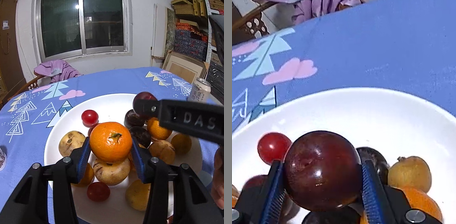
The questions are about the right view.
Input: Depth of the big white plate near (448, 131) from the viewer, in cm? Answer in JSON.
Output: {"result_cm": 16.5}
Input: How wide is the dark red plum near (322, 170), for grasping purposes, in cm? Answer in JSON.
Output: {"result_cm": 3.5}
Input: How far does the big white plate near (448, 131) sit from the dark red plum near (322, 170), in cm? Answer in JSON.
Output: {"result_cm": 10.4}
